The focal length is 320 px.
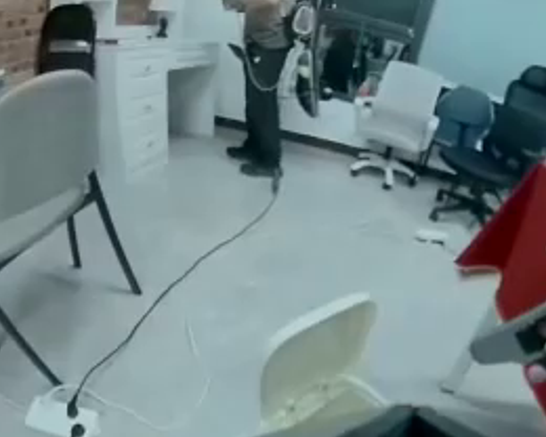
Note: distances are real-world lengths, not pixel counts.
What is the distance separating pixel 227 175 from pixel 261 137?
31.7cm

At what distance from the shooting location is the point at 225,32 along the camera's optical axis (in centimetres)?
249.8

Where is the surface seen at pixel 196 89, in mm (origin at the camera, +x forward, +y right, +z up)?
(2534, -623, 979)

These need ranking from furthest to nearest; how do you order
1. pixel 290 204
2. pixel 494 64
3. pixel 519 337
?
pixel 494 64 > pixel 290 204 > pixel 519 337

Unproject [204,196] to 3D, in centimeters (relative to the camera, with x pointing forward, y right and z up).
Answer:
(187.1, -37.8, 12.2)

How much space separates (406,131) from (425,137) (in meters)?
0.156

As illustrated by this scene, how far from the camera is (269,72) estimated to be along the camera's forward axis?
187.3cm

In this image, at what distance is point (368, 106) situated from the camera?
2.247 metres

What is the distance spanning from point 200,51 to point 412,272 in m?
1.997

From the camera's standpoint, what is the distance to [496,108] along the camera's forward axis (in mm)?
2164

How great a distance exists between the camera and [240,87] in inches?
107.65

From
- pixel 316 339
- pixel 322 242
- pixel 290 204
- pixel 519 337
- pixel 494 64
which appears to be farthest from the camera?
pixel 494 64

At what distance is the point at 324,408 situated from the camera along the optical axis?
1.606 ft

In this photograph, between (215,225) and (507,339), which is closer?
(507,339)

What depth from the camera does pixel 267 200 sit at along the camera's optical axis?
1.870 metres

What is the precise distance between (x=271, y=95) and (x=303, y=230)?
89.2 centimetres

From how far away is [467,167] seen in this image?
1526 millimetres

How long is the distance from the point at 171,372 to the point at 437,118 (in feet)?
7.220

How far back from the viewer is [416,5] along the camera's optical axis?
7.255 feet

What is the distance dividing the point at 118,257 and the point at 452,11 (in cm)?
280.2

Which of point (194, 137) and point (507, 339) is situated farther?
point (194, 137)

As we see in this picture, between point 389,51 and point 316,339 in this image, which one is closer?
point 316,339

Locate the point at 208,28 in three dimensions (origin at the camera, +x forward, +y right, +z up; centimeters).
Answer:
(250.3, -58.8, 148.5)
